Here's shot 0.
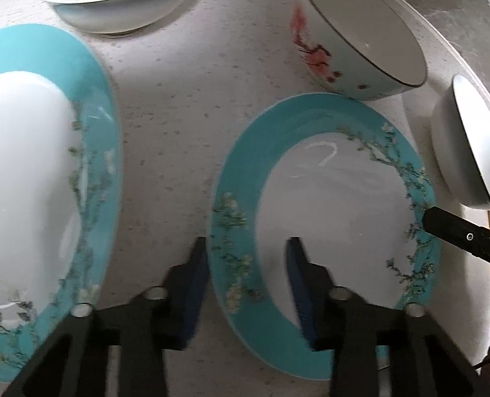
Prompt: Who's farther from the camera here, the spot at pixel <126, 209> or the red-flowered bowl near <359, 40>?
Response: The red-flowered bowl near <359, 40>.

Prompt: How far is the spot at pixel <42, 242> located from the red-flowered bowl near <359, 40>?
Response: 0.346 m.

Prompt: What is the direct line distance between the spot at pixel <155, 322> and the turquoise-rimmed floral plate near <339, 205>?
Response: 0.153 m.

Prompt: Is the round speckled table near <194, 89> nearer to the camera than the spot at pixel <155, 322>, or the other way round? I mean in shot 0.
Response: The spot at pixel <155, 322>.

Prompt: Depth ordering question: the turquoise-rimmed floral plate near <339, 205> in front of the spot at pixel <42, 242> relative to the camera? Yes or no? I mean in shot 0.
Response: No.

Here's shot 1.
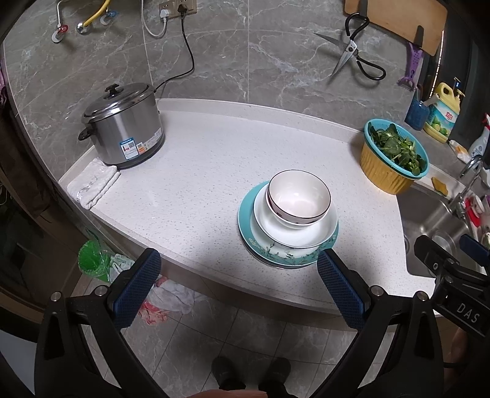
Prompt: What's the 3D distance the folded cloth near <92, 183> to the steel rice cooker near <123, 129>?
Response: 0.201 m.

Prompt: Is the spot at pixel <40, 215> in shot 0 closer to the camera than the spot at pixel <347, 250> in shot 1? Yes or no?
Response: Yes.

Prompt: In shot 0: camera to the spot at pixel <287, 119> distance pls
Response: 0.173 m.

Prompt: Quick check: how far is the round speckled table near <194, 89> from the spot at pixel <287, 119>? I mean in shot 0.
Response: 0.070 m.

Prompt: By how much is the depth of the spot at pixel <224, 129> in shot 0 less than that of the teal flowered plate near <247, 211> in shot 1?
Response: 0.213 m.

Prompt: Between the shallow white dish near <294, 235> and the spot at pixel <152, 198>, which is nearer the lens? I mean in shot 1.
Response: The shallow white dish near <294, 235>.

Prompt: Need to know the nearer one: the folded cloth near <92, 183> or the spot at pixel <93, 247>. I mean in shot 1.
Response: The folded cloth near <92, 183>.

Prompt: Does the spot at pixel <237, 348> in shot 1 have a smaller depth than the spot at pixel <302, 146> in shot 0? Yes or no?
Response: No.

